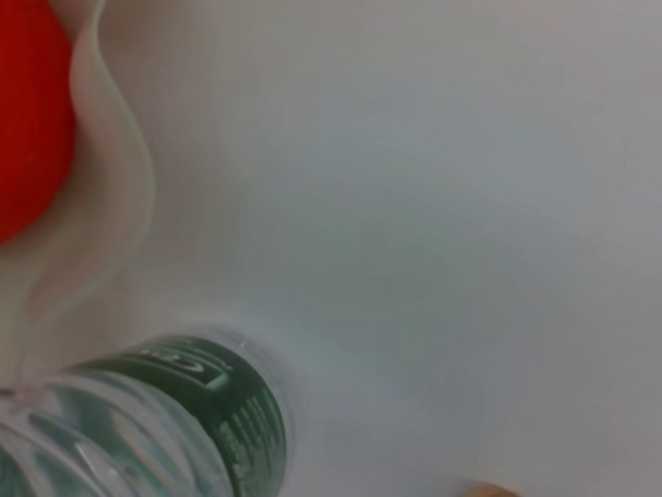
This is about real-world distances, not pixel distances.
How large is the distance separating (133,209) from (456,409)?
0.380 ft

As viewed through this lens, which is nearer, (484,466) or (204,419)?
(204,419)

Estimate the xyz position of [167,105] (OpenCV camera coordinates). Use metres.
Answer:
(-0.051, -0.047, 0.204)

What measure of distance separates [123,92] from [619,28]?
154 millimetres

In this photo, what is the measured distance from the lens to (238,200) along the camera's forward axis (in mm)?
202

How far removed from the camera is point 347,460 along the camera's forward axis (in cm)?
19.6

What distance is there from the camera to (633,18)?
189 mm

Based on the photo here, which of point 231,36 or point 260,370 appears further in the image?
point 231,36

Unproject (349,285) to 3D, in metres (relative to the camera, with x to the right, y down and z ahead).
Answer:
(0.008, 0.011, 0.197)

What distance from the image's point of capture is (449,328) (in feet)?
0.635

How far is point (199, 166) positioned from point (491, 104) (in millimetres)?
94

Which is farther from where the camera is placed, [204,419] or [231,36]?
[231,36]

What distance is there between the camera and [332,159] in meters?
0.198

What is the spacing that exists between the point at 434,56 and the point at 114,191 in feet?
0.343

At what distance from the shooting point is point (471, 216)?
0.193m

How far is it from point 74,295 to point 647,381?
0.177 metres

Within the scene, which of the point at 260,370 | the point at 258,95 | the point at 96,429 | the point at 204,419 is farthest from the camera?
the point at 258,95

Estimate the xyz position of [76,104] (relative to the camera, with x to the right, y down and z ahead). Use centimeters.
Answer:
(-6.7, -4.0, 17.2)

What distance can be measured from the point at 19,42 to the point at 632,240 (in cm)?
17.9

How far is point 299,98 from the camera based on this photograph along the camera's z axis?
7.86 inches

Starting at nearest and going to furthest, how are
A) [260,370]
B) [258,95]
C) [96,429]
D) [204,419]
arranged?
[96,429] → [204,419] → [260,370] → [258,95]

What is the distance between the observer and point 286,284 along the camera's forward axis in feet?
0.654

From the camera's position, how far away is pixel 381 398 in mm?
195
